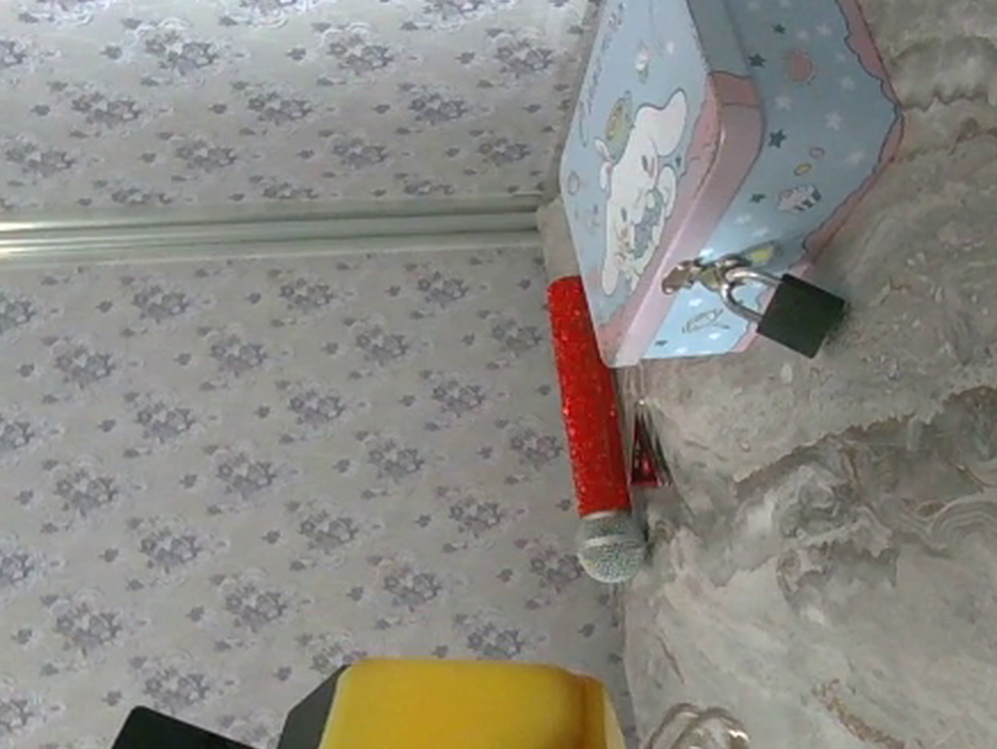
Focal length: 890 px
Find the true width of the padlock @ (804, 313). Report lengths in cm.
2.9 cm.
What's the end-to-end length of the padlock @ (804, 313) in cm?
5.3 cm.
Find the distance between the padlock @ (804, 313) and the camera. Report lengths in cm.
37.3 cm.
